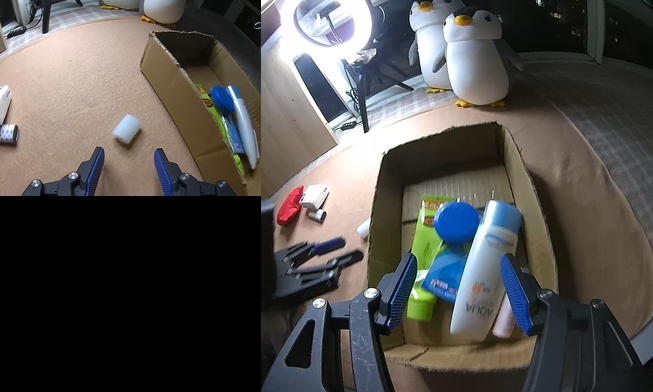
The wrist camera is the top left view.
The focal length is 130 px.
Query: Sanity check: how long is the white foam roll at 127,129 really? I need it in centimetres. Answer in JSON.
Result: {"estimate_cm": 3.4}
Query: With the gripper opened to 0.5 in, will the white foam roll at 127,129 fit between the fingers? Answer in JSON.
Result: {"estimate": false}
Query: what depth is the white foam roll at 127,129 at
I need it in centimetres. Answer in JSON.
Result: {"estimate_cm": 15.1}
